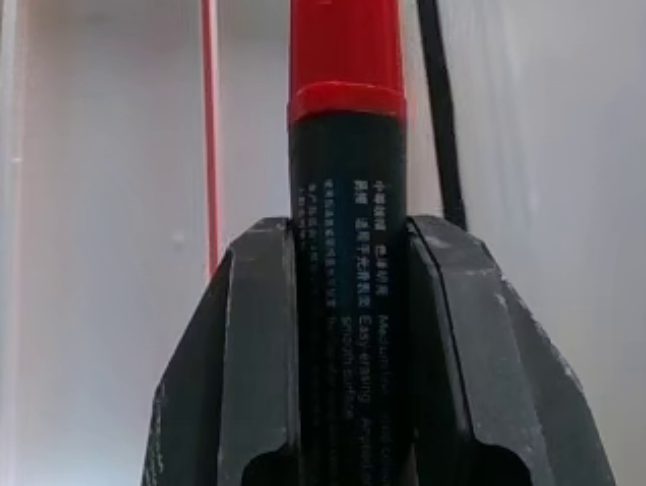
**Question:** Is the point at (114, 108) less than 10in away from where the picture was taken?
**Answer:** Yes

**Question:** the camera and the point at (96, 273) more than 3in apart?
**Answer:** Yes

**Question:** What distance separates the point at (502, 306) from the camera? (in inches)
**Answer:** 4in

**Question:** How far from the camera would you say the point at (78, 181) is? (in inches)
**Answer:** 6in

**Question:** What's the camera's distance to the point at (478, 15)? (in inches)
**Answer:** 6in

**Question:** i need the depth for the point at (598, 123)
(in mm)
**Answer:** 138mm

